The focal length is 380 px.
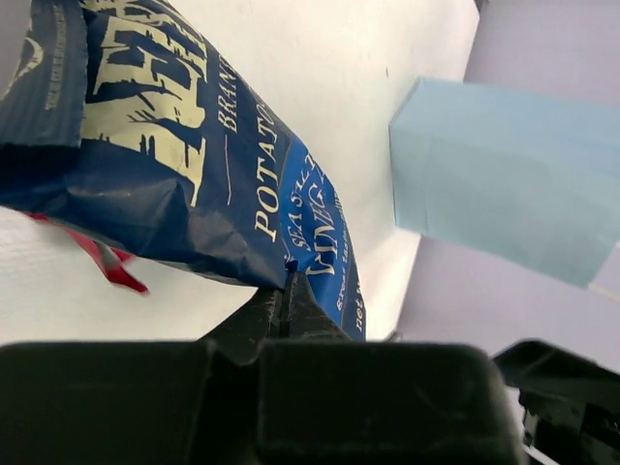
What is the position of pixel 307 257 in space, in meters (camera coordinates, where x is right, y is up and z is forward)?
(0.002, -0.008, 0.148)

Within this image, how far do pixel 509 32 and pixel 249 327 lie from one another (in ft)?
2.857

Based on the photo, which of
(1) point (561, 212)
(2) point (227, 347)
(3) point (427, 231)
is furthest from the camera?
(3) point (427, 231)

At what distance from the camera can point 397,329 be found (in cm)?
95.3

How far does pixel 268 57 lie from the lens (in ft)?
0.841

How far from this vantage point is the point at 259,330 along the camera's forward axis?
0.086m

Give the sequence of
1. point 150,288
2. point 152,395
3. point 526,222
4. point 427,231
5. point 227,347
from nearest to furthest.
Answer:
point 152,395
point 227,347
point 150,288
point 526,222
point 427,231

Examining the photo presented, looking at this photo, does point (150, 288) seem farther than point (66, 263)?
Yes

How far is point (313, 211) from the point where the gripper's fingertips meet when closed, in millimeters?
31

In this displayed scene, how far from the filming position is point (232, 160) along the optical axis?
0.114 metres

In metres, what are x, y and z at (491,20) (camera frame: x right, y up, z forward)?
(0.373, 0.425, 0.742)

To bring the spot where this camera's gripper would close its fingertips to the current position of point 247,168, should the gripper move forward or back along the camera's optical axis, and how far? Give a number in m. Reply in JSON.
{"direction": "back", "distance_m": 0.029}

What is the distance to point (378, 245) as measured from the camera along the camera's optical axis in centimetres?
58.7

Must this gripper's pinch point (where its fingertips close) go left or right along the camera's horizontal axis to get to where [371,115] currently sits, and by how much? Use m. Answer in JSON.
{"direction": "right", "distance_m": 0.082}

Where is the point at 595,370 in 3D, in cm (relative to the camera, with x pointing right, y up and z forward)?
(21.2, -9.7, 27.2)

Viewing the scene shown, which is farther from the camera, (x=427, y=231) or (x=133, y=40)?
(x=427, y=231)

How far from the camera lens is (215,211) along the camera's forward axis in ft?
0.328

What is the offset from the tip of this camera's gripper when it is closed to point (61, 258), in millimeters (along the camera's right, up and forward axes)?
(-109, 6, 29)

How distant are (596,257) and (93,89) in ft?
1.634

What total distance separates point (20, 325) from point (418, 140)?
1.429 ft

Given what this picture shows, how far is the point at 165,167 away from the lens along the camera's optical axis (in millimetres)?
88

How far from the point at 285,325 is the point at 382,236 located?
51.8 cm

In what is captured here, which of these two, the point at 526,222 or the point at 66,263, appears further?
the point at 526,222

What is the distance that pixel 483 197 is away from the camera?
1.564 ft

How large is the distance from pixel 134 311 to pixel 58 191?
171 mm

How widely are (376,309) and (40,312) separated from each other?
59.0cm

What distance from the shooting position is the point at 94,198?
0.076 m
